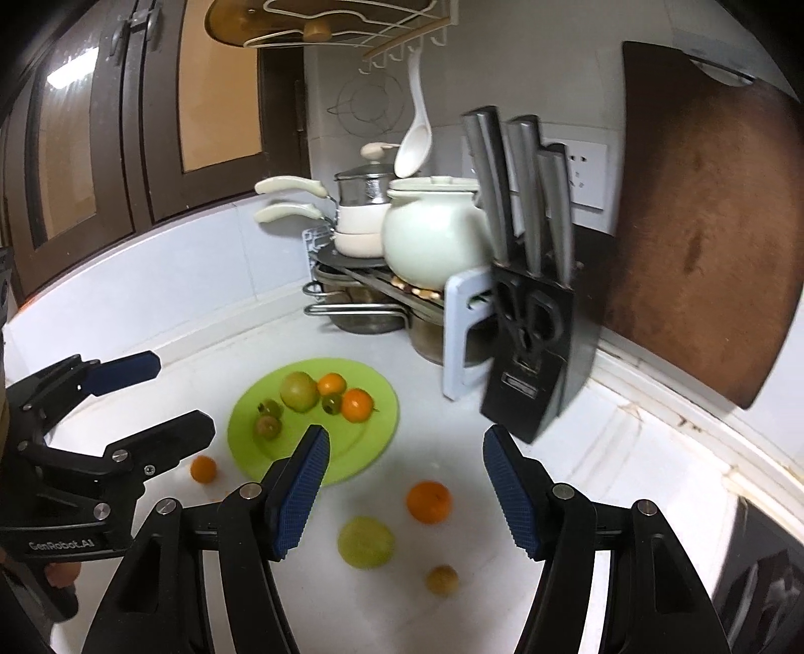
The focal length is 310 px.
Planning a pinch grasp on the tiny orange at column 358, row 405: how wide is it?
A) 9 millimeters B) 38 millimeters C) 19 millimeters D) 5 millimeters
B
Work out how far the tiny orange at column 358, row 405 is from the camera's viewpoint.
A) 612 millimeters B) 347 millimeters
B
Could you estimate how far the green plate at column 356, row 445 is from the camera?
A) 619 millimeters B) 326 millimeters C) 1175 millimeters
B
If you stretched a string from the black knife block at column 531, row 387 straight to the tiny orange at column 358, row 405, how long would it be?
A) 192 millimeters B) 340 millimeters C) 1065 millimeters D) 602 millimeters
A
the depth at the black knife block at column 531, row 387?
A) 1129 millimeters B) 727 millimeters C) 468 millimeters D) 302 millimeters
D
